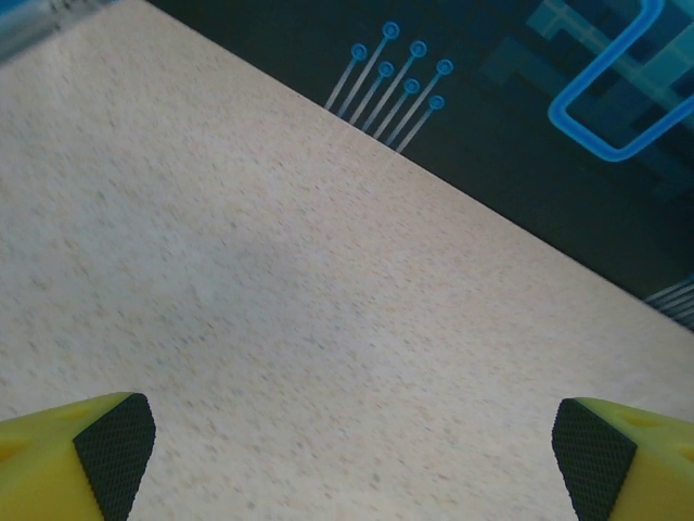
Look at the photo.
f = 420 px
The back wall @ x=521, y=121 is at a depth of 515 millimeters.
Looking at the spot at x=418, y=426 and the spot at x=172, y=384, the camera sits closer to the spot at x=172, y=384.
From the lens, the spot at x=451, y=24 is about 453 millimeters away.
